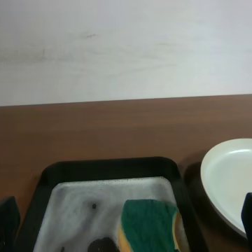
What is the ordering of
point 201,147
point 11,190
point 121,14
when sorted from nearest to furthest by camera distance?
point 11,190, point 201,147, point 121,14

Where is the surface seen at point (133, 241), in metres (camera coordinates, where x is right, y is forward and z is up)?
(0.009, 0.236, -0.121)

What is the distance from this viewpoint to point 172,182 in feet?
1.102

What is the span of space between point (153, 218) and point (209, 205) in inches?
3.84

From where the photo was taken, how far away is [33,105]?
2.074 feet

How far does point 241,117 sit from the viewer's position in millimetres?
535

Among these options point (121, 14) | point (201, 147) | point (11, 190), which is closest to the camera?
point (11, 190)

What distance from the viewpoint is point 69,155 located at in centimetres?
42.4

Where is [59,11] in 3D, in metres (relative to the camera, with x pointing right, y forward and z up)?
(-0.155, 0.531, 0.266)

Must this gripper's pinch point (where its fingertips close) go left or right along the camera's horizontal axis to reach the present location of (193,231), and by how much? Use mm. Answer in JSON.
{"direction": "right", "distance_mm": 75}

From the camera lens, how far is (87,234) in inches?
10.70

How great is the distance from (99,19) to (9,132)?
0.332 metres

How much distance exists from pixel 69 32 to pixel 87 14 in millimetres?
60

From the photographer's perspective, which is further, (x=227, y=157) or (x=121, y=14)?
(x=121, y=14)

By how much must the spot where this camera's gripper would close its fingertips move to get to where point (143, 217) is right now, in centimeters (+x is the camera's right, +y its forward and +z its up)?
(1.9, 16.4, -7.1)

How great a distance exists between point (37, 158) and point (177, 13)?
0.457 m

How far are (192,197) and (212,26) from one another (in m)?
0.446

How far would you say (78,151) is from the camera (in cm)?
43.4

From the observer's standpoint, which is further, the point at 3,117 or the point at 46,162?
the point at 3,117

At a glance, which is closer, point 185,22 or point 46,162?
point 46,162

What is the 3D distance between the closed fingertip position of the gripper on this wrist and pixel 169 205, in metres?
0.197

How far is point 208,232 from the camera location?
0.272 m

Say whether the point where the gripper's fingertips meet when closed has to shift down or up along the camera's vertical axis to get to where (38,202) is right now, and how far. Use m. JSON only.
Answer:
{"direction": "down", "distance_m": 0.067}

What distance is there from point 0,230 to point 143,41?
558 mm

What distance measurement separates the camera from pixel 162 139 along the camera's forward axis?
46.2 cm

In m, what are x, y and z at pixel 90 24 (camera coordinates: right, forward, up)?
(-0.085, 0.548, 0.245)

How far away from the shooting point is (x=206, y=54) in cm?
60.0
